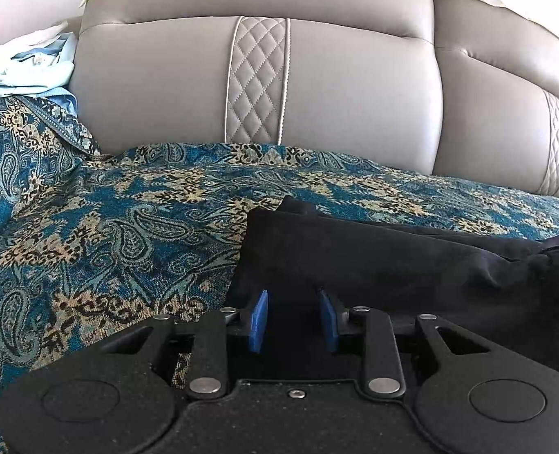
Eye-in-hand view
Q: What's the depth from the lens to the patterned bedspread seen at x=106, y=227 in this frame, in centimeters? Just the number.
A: 24
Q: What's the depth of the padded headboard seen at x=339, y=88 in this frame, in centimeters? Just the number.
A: 42
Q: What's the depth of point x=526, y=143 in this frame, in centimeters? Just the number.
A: 45
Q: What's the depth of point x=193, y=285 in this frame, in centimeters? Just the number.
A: 19
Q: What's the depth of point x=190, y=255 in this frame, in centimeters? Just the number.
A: 22
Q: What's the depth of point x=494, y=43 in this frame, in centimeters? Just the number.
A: 43
